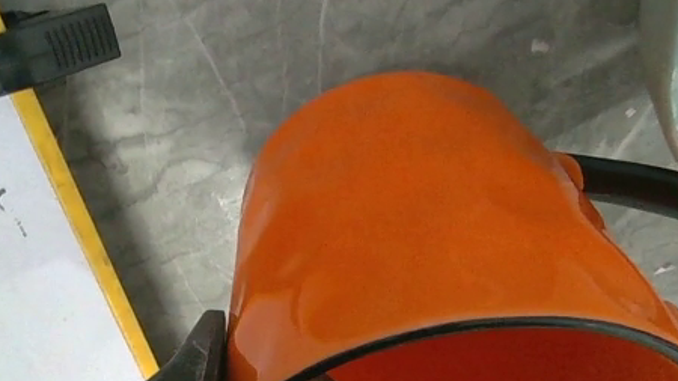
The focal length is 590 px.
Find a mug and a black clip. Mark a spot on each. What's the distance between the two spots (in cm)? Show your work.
Mug: pixel (434, 274), depth: about 9.0 cm
Black clip: pixel (48, 45), depth: about 13.2 cm
Difference in the image plane: about 8.9 cm
Depth difference = 13.2 - 9.0 = 4.2 cm
Straight-line distance = sqrt(difference in the image plane^2 + depth difference^2) = sqrt(8.9^2 + 4.2^2) = 9.8 cm
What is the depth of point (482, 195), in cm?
10.2
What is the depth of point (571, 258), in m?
0.092
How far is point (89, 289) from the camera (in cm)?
17.5
